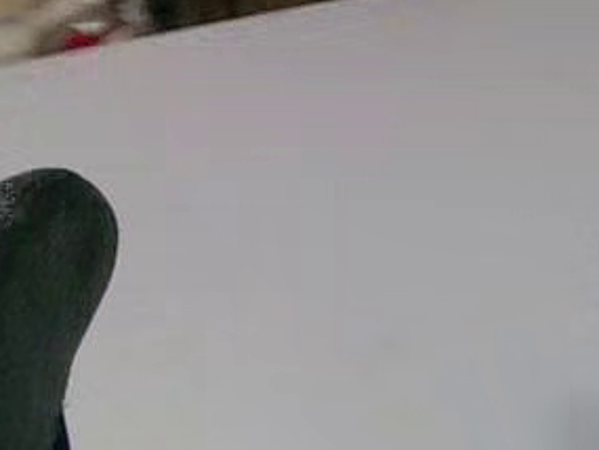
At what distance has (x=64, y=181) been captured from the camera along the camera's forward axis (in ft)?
0.320

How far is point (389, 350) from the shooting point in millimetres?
330

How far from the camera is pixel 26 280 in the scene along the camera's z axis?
7.9 cm

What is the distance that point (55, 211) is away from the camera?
0.091 meters

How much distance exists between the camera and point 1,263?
0.251 ft
